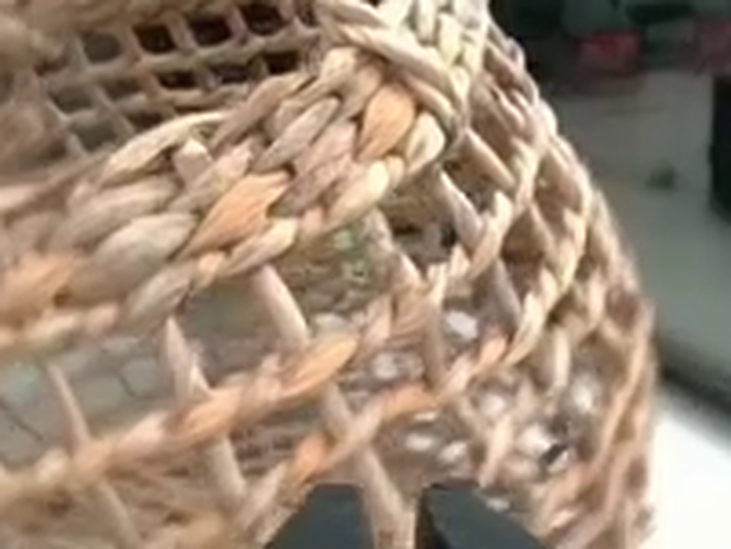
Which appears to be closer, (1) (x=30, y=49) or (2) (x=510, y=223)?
(2) (x=510, y=223)

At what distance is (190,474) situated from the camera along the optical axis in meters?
0.217

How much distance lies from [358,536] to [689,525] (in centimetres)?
39.3

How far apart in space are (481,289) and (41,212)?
0.095 metres

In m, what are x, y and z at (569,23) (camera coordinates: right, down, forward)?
(0.921, -1.139, 5.555)

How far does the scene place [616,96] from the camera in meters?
5.672

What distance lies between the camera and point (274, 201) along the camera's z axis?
21.5 cm

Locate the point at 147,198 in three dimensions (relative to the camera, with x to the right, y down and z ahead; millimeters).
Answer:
(-39, -13, 209)

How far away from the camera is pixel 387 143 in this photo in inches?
9.18

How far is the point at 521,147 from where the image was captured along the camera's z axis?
27.2cm

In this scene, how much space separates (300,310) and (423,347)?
0.100 ft

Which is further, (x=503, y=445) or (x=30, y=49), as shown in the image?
(x=30, y=49)

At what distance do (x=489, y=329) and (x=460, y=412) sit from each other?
0.021 meters

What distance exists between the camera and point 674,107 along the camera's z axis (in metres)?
5.523

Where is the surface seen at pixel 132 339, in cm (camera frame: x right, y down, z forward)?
(-4.1, 1.2, 20.4)

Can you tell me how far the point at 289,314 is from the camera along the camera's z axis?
0.700ft

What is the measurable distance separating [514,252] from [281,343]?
72 millimetres

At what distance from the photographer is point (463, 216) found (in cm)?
24.4

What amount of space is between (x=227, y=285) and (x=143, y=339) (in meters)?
0.017

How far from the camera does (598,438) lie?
0.909ft
